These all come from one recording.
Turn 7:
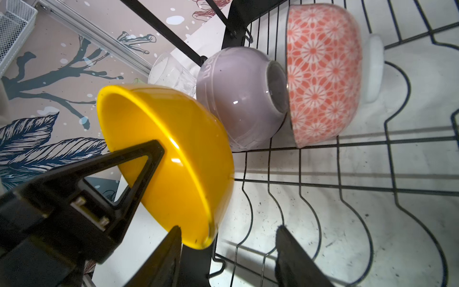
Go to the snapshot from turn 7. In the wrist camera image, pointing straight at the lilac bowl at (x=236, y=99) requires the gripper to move up.
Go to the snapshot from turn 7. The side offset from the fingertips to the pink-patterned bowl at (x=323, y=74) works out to 63 mm right.
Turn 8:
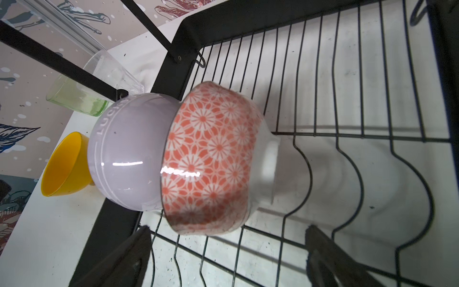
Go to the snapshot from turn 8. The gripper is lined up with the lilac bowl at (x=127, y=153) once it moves 76 mm left and 24 mm up.
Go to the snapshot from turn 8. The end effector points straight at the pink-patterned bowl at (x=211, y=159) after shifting 8 mm left and 39 mm up.
